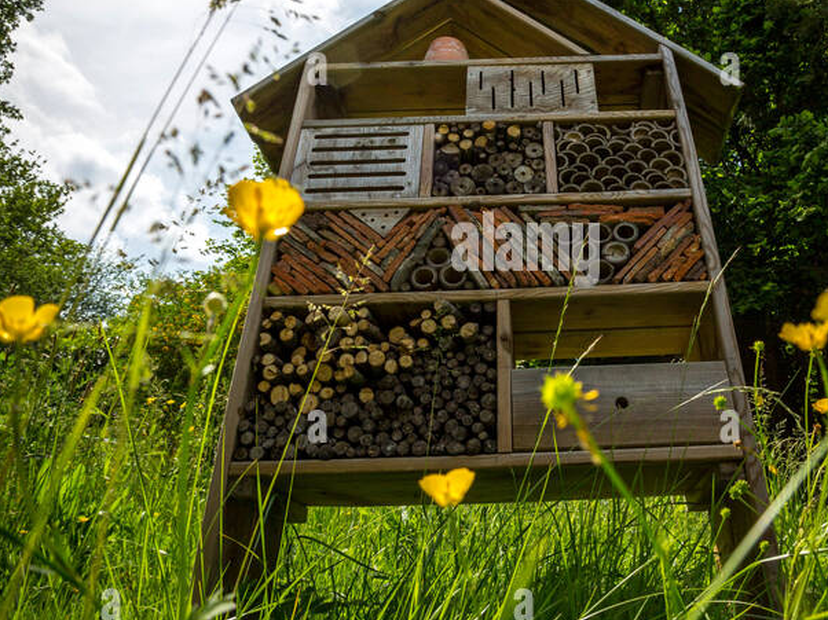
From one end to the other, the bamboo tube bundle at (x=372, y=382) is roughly 0.43m.
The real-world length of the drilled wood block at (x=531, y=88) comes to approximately 0.27m.
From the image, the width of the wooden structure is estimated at 1.10m.
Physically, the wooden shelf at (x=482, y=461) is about 0.79m in length.
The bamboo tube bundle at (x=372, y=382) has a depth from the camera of 1.79m.
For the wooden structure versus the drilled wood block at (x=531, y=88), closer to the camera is the wooden structure.
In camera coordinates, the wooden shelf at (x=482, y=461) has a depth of 1.61m.
